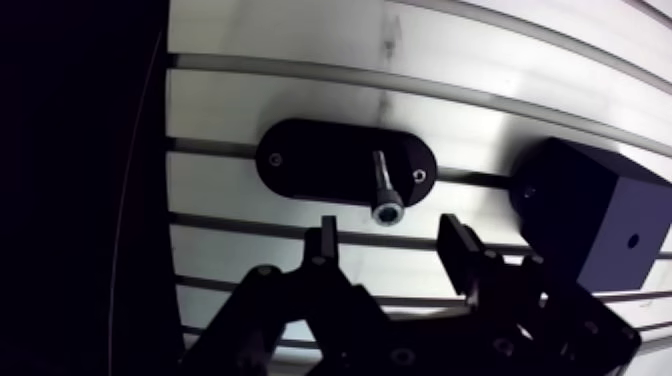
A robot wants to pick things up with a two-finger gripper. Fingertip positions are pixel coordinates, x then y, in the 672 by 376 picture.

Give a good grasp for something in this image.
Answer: [[360, 239], [376, 122]]

